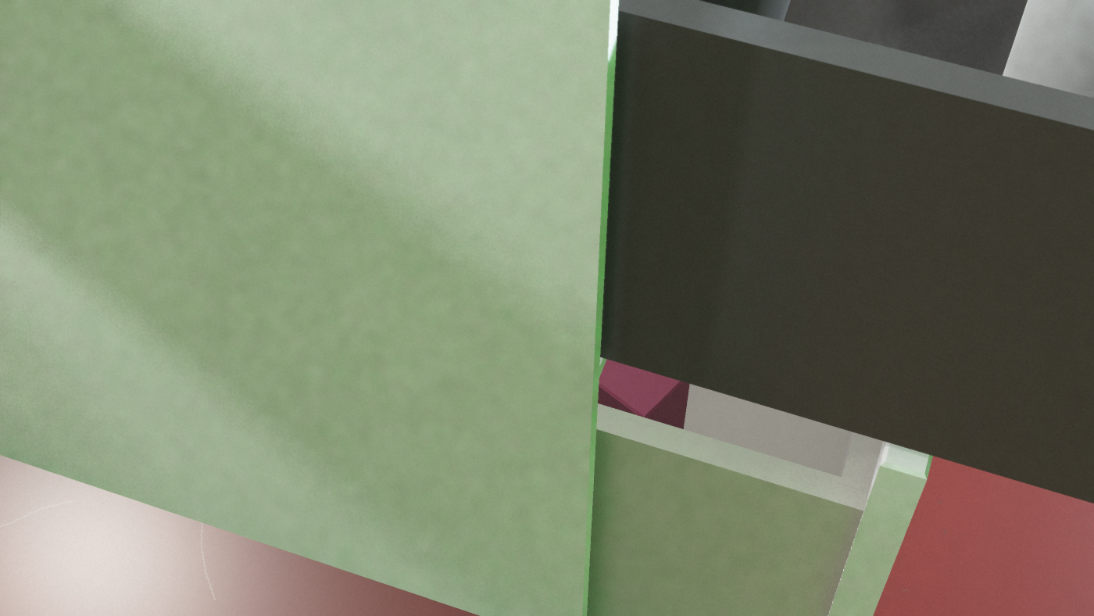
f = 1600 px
- What's the depth of the spot at (x=1067, y=204) in this frame, in inches? Number only.
= 12.2
- The spot at (x=559, y=410) — depth, in inches? Number only.
= 16.5
- Report the point-to-point distance between the spot at (x=745, y=31) and the spot at (x=1067, y=204). [inches] Number only.
= 2.8
- i need the depth for the spot at (x=271, y=547)
[inches] Number only.
= 22.0
- Tell me how far into the scene the spot at (x=393, y=181) sits, measured from the camera. [inches] Number only.
= 14.3
